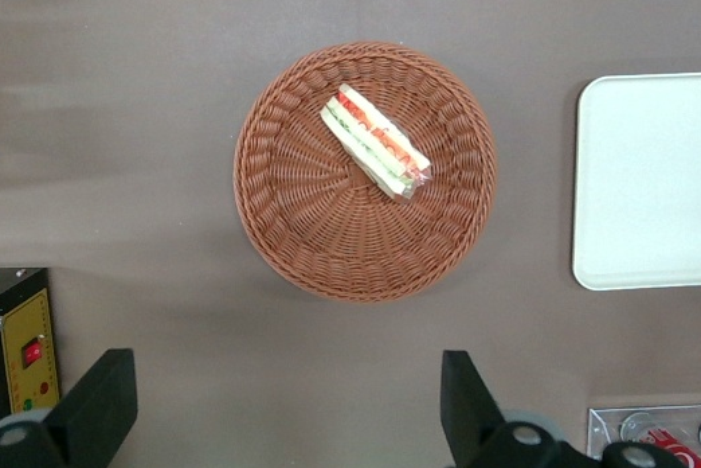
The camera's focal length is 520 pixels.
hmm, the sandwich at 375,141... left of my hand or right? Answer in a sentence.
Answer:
The sandwich at 375,141 lies to the gripper's right.
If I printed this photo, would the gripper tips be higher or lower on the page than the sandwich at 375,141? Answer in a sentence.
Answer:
In the photo, the gripper tips appear lower than the sandwich at 375,141.
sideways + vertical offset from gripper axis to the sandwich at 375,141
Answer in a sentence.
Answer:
To line the gripper up with the sandwich at 375,141 in its own frame, it should move 0.059 metres right and 0.040 metres up.
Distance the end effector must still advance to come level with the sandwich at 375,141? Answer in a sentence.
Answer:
In the pointing direction, the distance still to close between the jaws and the sandwich at 375,141 is 0.383 metres.
